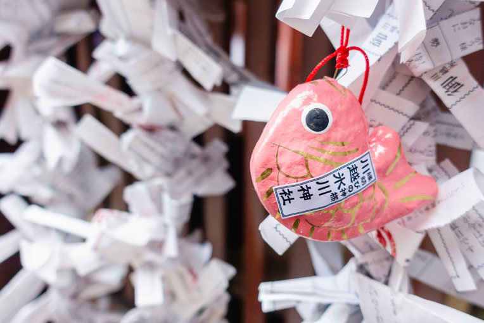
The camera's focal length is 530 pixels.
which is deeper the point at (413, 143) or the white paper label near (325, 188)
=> The point at (413, 143)
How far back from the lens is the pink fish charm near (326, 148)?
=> 213 mm
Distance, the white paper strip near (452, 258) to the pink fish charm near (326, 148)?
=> 98 mm
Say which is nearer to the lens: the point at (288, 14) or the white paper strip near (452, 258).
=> The point at (288, 14)
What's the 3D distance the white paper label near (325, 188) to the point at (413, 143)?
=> 81 mm
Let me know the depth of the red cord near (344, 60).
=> 229 mm
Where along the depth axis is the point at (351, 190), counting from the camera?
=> 217 mm
